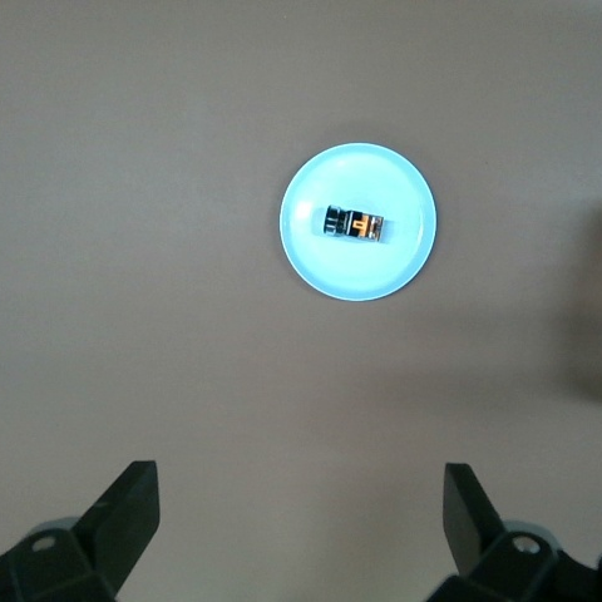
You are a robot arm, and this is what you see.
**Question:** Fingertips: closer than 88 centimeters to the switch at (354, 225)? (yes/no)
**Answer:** yes

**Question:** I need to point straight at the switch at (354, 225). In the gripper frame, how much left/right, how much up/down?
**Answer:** right 3.6 centimeters, then up 12.0 centimeters

